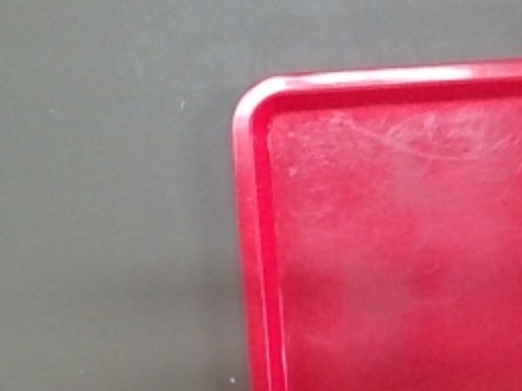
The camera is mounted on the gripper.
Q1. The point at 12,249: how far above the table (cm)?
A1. 0.0

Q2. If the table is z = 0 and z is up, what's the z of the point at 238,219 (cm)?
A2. 2.6

